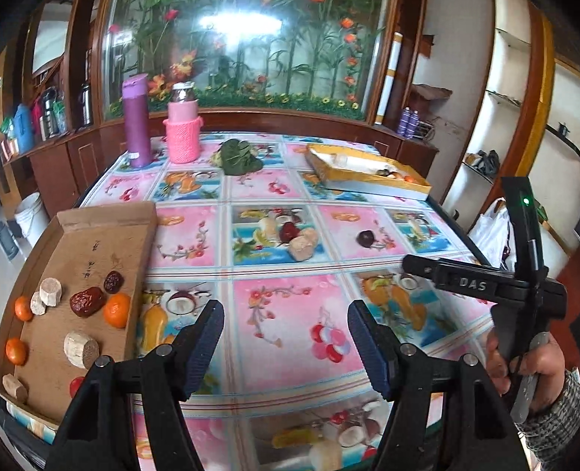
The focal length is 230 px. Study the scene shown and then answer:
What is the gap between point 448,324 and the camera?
0.234m

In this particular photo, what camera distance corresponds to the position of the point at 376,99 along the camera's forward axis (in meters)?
1.294

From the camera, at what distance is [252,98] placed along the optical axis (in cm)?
119.9

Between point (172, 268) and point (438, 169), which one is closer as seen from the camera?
point (172, 268)

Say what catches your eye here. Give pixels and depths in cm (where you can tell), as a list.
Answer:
- wrinkled red date [87, 300]
- cardboard tray [101, 238]: 25.3 cm

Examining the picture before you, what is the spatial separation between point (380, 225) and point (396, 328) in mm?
208

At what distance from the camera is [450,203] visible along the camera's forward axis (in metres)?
1.258

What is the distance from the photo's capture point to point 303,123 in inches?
51.03

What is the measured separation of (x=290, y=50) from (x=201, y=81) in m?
0.569

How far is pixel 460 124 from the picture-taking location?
1.190 meters

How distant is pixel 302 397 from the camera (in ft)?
0.527

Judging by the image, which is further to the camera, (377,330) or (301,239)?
(301,239)

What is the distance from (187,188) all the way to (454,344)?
0.489 metres

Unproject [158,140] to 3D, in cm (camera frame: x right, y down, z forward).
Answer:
(-39.1, -29.0, 56.4)

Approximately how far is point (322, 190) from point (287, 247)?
194 millimetres

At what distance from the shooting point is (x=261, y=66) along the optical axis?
1099 mm

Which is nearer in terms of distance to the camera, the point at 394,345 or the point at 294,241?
the point at 394,345

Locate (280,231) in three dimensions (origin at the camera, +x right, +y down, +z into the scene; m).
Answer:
(-0.014, -0.006, 0.315)
